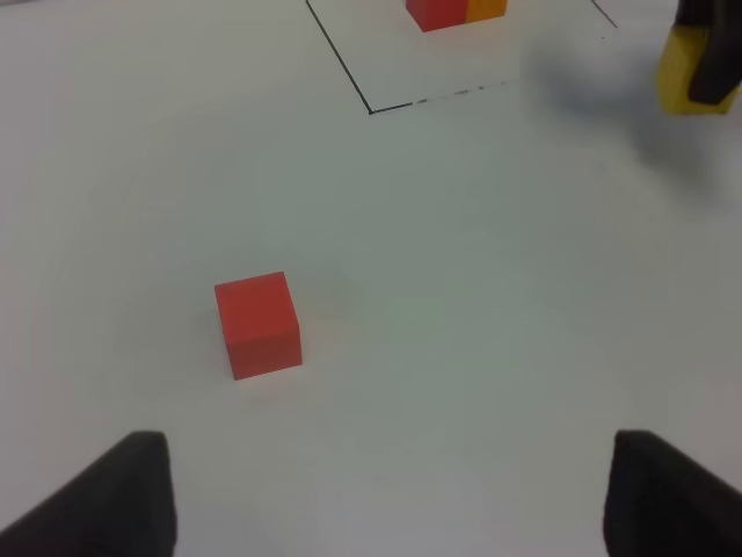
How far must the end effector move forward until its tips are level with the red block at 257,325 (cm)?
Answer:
Around 23.8 cm forward.
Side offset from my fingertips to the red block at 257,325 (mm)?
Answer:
Best guess: 66 mm to the left.
